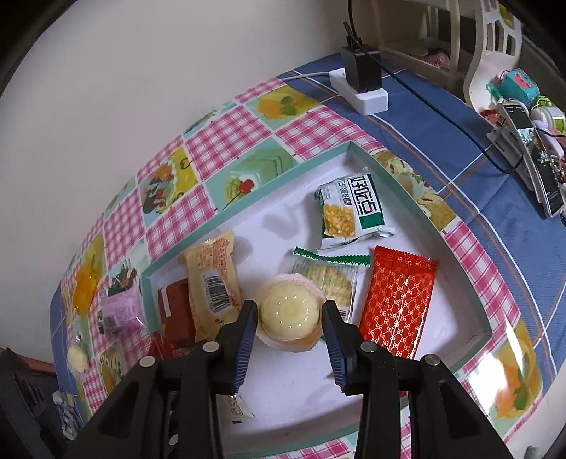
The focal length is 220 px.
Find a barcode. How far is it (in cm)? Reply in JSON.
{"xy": [219, 298], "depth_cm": 17.2}
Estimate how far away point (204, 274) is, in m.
0.18
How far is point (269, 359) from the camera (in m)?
0.18
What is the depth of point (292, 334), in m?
0.11
